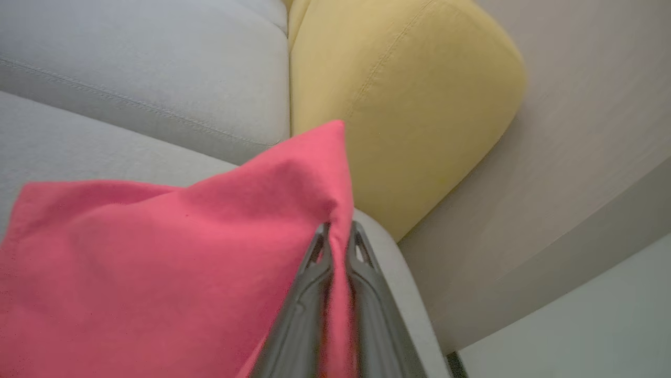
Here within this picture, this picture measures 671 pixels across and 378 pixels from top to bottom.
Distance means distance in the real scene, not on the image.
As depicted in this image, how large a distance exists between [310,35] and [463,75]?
2.045ft

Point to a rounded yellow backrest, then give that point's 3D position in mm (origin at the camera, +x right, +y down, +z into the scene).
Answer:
(399,105), at (94, -156, 383)

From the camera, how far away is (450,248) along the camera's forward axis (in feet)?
1.69

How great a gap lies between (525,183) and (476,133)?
0.377ft

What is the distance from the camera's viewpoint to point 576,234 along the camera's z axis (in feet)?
1.19

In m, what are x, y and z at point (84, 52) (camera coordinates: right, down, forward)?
(-0.388, -0.243, 0.377)

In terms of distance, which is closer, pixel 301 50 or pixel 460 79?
pixel 460 79

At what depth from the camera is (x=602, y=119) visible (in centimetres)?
35.0

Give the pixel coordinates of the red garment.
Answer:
(157,252)

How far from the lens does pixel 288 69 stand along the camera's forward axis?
0.93 meters

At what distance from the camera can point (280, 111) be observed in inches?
23.83

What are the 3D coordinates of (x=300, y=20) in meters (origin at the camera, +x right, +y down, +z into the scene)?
(-0.166, -0.889, 1.193)

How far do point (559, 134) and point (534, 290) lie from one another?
0.878ft

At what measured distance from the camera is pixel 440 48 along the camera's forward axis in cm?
35.1

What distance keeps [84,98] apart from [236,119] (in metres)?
0.21

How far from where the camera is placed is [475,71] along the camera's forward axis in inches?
14.76

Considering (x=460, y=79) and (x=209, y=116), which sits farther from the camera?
(x=209, y=116)

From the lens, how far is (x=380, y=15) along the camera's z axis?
0.38m

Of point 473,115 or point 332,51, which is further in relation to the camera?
point 332,51
